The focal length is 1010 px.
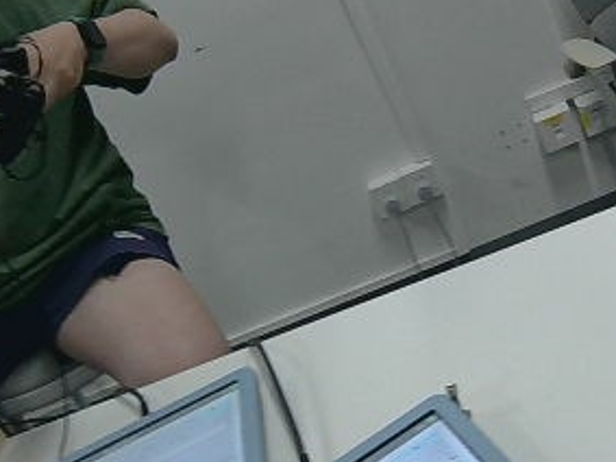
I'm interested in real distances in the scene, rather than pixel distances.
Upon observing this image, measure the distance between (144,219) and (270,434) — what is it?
0.66 meters

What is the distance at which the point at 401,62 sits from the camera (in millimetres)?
2343

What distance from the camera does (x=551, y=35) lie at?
2.29 m

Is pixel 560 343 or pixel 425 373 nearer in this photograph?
pixel 560 343

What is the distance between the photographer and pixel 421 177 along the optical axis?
243.6 cm

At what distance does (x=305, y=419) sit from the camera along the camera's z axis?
1067 millimetres

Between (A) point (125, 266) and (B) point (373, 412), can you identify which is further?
(A) point (125, 266)

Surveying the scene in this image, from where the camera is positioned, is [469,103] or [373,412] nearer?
[373,412]

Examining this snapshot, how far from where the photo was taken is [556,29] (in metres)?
2.29

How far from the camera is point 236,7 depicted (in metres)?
2.31

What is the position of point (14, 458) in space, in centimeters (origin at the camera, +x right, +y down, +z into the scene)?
(-37.6, 29.3, 130.8)

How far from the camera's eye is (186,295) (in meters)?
1.46

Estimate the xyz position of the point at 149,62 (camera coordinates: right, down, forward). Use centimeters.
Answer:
(-24.5, -26.1, 159.0)

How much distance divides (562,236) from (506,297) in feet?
0.37

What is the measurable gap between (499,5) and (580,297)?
4.547ft

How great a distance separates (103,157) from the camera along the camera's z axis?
1.63 m

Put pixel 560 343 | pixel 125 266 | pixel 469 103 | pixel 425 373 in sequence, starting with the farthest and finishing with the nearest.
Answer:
pixel 469 103, pixel 125 266, pixel 425 373, pixel 560 343

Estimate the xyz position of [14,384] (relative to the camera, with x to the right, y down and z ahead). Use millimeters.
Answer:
(-452, 237, 1576)

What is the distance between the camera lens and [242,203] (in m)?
2.54

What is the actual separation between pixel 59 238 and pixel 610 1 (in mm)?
1204

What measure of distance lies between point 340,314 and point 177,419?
0.23 metres

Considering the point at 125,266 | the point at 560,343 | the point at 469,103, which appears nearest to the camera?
the point at 560,343
